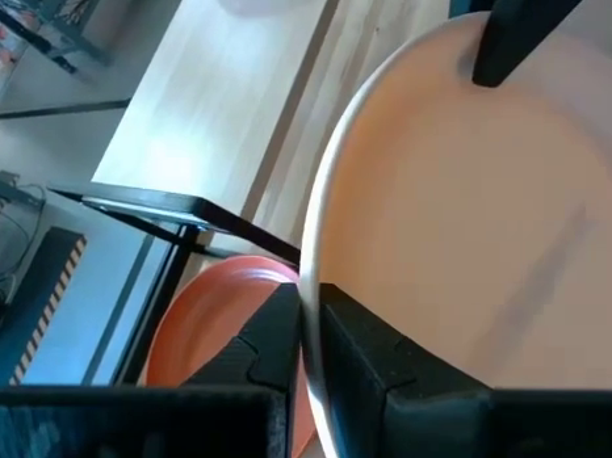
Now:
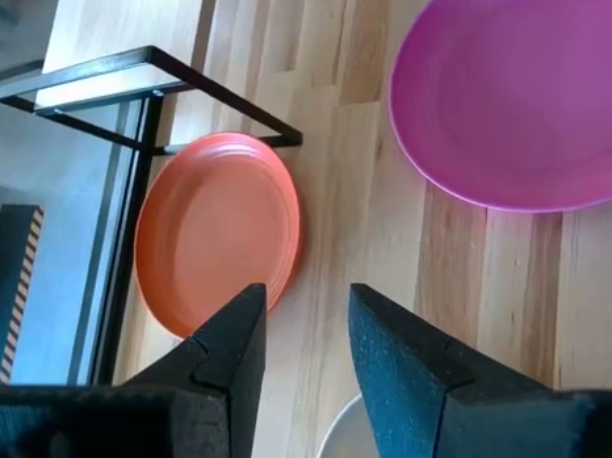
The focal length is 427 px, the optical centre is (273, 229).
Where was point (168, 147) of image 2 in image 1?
[208, 247]
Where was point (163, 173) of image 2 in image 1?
[195, 280]
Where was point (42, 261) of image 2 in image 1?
[73, 290]
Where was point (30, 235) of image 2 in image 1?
[69, 262]
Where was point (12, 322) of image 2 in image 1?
[30, 343]
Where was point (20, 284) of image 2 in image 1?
[47, 307]
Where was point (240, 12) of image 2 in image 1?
[308, 128]
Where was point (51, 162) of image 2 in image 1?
hidden
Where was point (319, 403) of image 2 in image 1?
out of view
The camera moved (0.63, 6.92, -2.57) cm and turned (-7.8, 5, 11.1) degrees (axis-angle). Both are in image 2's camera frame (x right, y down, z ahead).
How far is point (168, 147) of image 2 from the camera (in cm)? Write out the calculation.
In image 1: (208, 247)
Lens distortion: small
Without the rotation = (208, 247) rotated by (7.8, -5, -11.1) degrees = (168, 205)
Disparity in y = 205 - 147 = 58 px
Pixels from centre = 205 - 229 = -24 px
Depth = (focal length × move down - pixels from centre × move ahead) / disparity = (427 × 6.92 - (-24) × (-2.57)) / 58 = (2954.84 - 61.68) / 58 = 2893.16 / 58 = 49.9 cm
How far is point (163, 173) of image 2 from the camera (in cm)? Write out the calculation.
In image 1: (195, 280)
Lens distortion: small
Without the rotation = (195, 280) rotated by (7.8, -5, -11.1) degrees = (163, 240)
Disparity in y = 240 - 173 = 67 px
Pixels from centre = 240 - 229 = 11 px
Depth = (focal length × move down - pixels from centre × move ahead) / disparity = (427 × 6.92 - 11 × (-2.57)) / 67 = (2954.84 - (-28.27)) / 67 = 2983.11 / 67 = 44.5 cm
